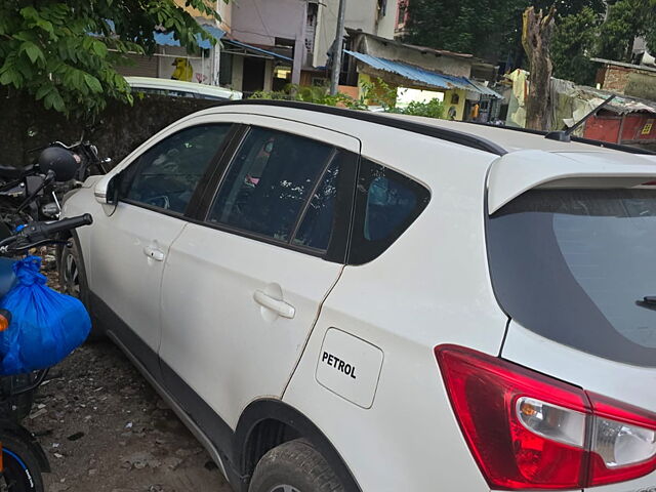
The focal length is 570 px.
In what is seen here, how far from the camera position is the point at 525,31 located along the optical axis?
29.6ft

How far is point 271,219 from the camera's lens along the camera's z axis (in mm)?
2248

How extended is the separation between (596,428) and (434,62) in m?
24.3

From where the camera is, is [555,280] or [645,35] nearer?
[555,280]

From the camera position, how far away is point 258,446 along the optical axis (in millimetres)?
2105

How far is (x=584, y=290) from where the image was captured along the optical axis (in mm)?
1444

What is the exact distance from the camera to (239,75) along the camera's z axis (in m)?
25.5

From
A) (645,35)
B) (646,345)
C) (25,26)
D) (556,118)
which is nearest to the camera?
(646,345)

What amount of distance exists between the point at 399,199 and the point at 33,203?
4815 millimetres

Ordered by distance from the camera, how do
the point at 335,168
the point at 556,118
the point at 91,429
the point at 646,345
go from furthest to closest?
1. the point at 556,118
2. the point at 91,429
3. the point at 335,168
4. the point at 646,345

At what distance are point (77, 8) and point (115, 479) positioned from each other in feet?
14.4

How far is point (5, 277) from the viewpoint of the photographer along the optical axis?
2.02 metres

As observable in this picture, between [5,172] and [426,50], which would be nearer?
[5,172]

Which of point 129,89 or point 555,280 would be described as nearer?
point 555,280

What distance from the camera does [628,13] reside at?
90.1 ft

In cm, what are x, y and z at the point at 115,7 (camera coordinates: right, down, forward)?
(-224, -251, 597)

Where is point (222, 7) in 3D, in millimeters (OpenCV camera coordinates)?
(-3425, -7770, 18500)

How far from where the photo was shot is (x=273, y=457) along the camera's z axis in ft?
6.24

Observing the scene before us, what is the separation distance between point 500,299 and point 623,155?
0.82 metres

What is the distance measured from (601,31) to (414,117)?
3159cm

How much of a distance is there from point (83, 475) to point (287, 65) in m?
25.1

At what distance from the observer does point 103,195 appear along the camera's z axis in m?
3.27

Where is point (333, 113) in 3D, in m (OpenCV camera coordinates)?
(0.02, -0.52, 2.21)
